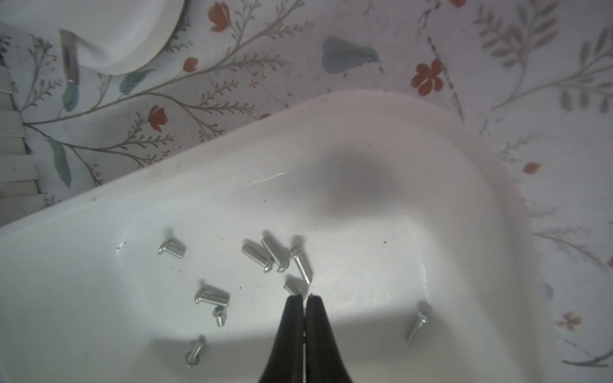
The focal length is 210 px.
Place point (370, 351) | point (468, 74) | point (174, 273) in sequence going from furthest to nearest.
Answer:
point (174, 273) → point (370, 351) → point (468, 74)

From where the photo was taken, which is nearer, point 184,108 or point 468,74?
point 468,74

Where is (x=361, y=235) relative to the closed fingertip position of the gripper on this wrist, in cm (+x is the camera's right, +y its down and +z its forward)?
(3.5, -2.3, 3.6)

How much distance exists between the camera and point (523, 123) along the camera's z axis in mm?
110

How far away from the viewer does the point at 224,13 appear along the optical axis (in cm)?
13.2

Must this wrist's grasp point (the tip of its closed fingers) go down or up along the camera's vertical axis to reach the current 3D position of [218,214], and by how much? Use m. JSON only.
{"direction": "up", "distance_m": 0.034}

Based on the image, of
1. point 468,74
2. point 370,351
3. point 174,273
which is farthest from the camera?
point 174,273

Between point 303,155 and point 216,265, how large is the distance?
0.10m

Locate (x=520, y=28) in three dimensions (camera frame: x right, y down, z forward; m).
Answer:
(0.107, -0.073, 0.105)

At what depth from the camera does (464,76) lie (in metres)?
0.11

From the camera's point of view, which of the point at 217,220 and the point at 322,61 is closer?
the point at 322,61

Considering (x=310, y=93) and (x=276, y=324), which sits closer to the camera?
(x=310, y=93)

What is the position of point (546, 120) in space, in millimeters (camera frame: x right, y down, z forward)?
(123, -31, 108)

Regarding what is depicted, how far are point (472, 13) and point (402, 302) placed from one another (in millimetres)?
152

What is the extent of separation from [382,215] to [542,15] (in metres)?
0.12

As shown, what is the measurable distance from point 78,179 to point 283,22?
19.7 cm

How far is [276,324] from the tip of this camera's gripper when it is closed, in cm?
7.2

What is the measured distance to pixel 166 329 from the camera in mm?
178

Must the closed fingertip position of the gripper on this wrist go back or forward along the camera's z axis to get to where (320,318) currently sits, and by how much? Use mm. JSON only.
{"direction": "back", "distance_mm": 17}

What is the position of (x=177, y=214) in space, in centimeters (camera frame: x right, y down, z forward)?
(-9.0, 1.8, 15.2)

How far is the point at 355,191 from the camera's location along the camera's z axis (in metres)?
0.13

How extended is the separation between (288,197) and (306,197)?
0.037 feet

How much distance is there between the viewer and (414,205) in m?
0.12

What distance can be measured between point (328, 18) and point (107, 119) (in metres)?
0.17

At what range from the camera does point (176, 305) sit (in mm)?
168

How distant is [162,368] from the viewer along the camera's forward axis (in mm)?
182

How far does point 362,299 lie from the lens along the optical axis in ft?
0.45
